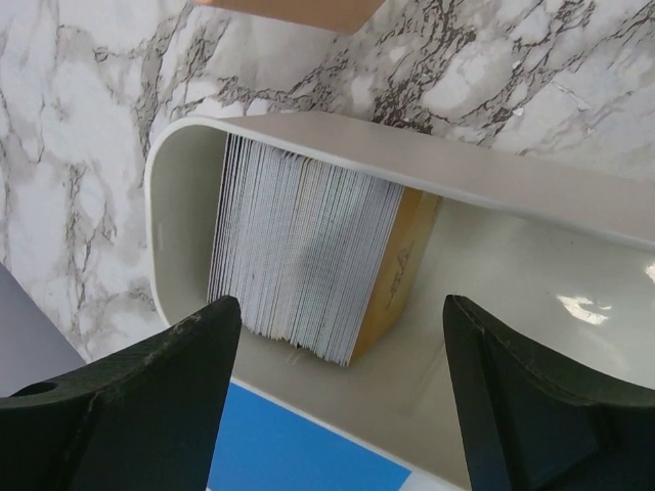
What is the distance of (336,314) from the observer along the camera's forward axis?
17.3 centimetres

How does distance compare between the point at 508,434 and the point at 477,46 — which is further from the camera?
the point at 477,46

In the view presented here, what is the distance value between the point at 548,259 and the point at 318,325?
0.324ft

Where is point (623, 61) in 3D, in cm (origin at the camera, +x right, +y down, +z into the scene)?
(10.4, -6.5, 14.7)

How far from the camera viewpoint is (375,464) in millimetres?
251

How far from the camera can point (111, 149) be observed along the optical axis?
300mm

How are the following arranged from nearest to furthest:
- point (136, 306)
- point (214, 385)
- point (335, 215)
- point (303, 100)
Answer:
point (214, 385) < point (335, 215) < point (303, 100) < point (136, 306)

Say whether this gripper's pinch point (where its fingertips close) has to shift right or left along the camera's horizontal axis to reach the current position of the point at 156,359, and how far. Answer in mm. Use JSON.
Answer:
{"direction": "left", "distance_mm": 41}

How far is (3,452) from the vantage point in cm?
5.3

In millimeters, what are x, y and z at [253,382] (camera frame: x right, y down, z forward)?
(-29, 55, 180)

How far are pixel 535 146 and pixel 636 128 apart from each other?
0.035m

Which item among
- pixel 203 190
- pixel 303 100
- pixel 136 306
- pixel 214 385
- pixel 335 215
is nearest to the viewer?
pixel 214 385

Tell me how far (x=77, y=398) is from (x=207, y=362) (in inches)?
1.94

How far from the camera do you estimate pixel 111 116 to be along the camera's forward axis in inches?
11.43

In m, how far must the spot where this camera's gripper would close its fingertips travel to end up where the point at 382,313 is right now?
0.043

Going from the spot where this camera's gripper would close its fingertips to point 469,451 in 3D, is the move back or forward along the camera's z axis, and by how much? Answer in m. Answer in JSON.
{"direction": "back", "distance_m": 0.034}

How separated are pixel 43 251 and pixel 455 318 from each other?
0.369m

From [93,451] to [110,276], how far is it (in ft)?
0.997

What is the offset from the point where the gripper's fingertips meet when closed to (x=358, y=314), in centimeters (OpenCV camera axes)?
(0.6, 0.6, 1.9)

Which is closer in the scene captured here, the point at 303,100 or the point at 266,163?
the point at 266,163

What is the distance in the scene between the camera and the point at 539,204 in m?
0.109

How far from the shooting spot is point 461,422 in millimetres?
124

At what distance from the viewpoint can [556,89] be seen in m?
0.161

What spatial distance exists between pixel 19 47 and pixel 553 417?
38.1 cm

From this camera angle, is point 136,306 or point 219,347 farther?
point 136,306

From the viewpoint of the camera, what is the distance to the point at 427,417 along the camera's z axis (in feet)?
0.542

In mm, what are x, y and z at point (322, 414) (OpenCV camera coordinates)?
(-1, 63, 165)
